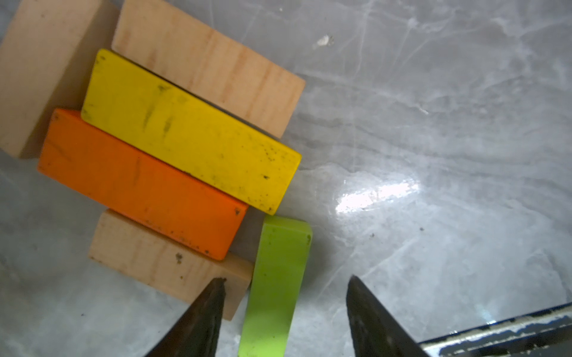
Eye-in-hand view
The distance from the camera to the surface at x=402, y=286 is 4.5 inches.
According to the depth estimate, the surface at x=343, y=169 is 4.1 inches from the camera.
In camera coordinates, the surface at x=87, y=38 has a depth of 3.2 inches.
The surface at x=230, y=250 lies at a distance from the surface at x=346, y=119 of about 3.5 inches.
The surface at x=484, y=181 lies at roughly 4.1 inches from the camera.
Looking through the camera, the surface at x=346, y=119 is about 3.9 inches away.
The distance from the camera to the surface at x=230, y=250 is 4.4 inches.
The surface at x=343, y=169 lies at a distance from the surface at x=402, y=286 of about 2.9 inches.
